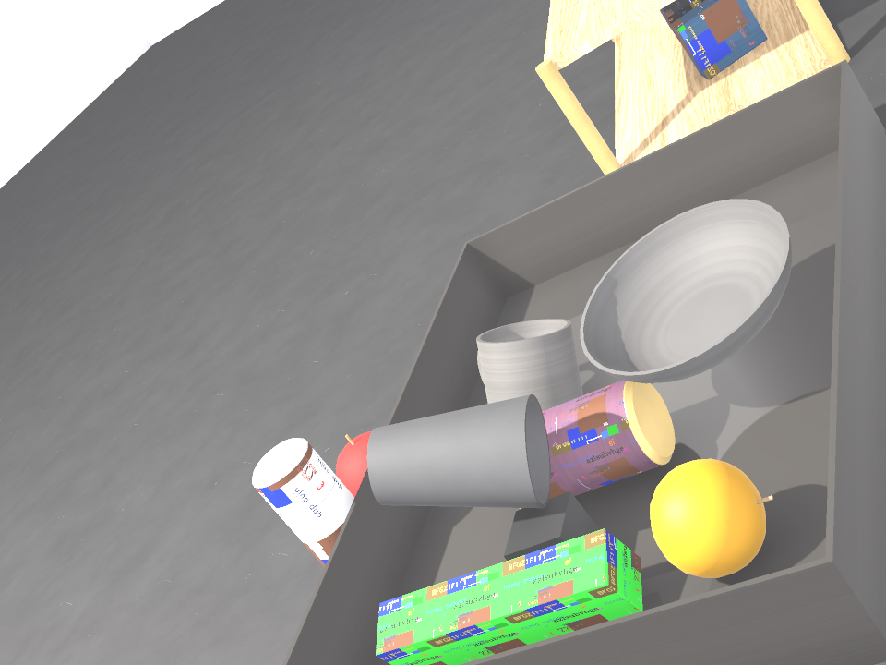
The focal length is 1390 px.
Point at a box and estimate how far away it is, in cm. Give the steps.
Position in the image: (718, 34)
Opposite edges: (688, 52), (751, 10)
Size in pixels = √((751 - 688)² + (52 - 10)²) = 76 px
True size ≈ 7.9 cm
Distance from the camera = focal length × true size / size in pixels = 1390 × 7.9 / 76 = 144.5 cm
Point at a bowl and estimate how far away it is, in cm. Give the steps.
Position in the image: (688, 293)
Opposite edges: (590, 360), (787, 229)
Size in pixels = √((787 - 590)² + (360 - 229)²) = 237 px
True size ≈ 16.5 cm
Distance from the camera = focal length × true size / size in pixels = 1390 × 16.5 / 237 = 96.8 cm
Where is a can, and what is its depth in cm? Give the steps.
Position in the image: (607, 437)
Opposite edges: (550, 455), (668, 413)
Size in pixels = √((668 - 550)² + (455 - 413)²) = 125 px
True size ≈ 9.1 cm
Distance from the camera = focal length × true size / size in pixels = 1390 × 9.1 / 125 = 101.2 cm
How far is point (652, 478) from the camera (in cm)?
98.7
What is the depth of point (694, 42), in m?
1.481
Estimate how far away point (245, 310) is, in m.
1.892
